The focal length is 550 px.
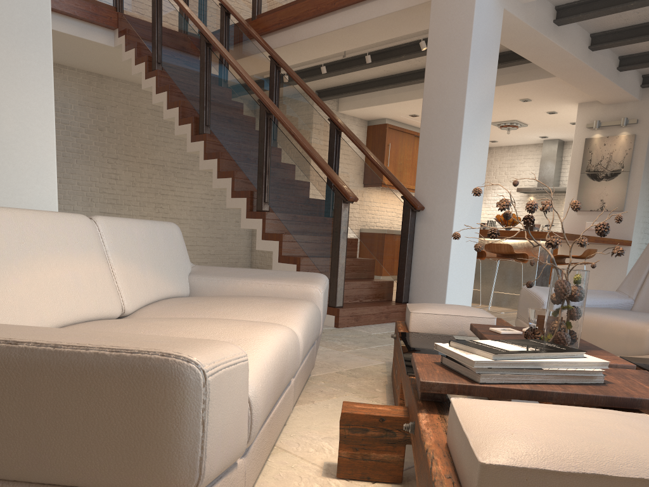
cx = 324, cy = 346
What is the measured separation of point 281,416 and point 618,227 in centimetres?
745

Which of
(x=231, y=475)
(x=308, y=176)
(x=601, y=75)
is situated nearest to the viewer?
(x=231, y=475)

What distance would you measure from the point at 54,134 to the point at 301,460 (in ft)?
6.10

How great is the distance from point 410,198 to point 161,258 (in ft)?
9.89

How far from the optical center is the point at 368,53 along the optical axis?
6.99 m

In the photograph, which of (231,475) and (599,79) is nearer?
(231,475)

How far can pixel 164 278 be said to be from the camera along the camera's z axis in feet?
8.26

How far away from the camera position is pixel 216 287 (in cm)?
283

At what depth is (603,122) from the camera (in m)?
7.66

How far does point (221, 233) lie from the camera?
32.8 feet

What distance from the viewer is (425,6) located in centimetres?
509

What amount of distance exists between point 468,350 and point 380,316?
3.42 meters

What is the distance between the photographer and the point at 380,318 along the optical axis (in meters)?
4.88

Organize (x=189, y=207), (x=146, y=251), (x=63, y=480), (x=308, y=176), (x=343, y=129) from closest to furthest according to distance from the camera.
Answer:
(x=63, y=480), (x=146, y=251), (x=308, y=176), (x=343, y=129), (x=189, y=207)

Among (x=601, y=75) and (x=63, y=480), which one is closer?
(x=63, y=480)

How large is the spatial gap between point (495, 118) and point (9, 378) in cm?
971

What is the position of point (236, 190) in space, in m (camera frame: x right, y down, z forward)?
(-0.85, -1.51, 5.36)

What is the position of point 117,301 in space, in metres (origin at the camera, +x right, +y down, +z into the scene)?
(-0.76, -0.17, 2.04)

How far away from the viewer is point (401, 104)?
8575 mm

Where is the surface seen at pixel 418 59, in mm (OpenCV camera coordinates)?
(1218, -3708, 7152)

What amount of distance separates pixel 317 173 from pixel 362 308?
3.88 ft

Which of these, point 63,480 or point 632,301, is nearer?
point 63,480

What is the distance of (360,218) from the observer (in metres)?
5.46
